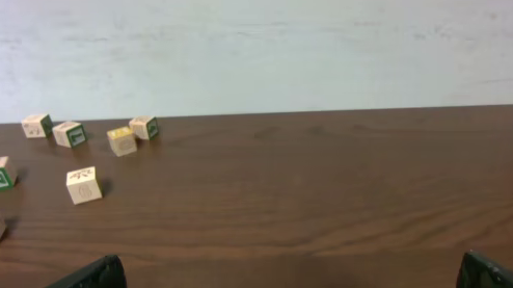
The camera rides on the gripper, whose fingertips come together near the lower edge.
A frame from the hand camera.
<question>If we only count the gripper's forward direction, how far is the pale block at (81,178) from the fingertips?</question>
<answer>26.5 centimetres</answer>
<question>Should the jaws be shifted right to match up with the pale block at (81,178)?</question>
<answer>no</answer>
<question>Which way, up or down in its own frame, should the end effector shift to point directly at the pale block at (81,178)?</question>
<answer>down</answer>
